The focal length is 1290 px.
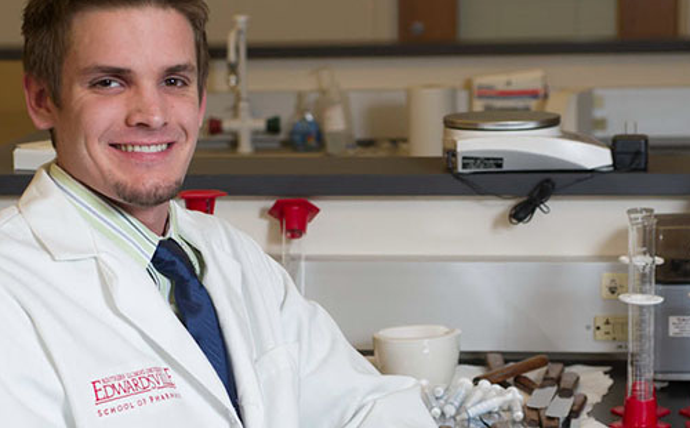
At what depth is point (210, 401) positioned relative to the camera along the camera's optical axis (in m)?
1.35

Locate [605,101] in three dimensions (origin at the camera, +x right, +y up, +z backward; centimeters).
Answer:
(83, 36, -419)

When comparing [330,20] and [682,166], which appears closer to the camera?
[682,166]

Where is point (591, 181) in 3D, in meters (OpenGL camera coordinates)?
(0.38, 0.05, -2.00)

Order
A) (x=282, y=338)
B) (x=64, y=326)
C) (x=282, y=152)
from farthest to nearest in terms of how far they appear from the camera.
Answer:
(x=282, y=152), (x=282, y=338), (x=64, y=326)

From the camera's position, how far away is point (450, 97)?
157 inches

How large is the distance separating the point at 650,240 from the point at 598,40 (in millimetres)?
2820

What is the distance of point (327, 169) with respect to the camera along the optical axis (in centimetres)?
212

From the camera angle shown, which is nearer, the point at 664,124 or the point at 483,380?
the point at 483,380

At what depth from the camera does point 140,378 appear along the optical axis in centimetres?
130

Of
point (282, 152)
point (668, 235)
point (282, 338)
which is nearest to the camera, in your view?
point (282, 338)

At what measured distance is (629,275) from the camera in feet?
5.76

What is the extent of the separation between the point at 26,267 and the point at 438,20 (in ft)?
14.1

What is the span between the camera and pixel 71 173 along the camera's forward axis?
1375 mm

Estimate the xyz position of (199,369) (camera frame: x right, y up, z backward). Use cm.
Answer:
(-15, -16, -134)

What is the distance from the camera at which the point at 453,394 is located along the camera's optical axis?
1762mm

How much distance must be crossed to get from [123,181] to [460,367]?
780 mm

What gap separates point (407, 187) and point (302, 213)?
0.55ft

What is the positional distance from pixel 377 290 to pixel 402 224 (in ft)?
0.43

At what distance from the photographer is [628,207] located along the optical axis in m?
2.03

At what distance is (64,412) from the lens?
1250 millimetres

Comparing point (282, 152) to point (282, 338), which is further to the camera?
point (282, 152)

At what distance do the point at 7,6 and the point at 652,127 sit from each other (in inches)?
106
